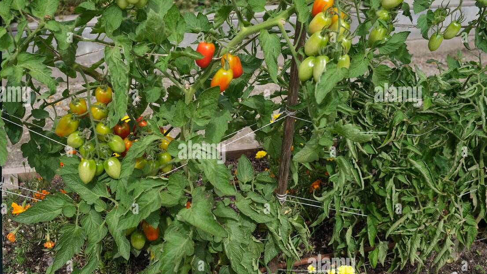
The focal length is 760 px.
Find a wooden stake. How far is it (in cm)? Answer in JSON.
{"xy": [289, 120], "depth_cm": 164.1}
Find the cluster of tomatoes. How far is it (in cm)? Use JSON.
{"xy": [106, 140], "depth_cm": 153.5}
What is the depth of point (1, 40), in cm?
139.8
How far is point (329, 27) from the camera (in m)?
1.419
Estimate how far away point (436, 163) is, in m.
1.804
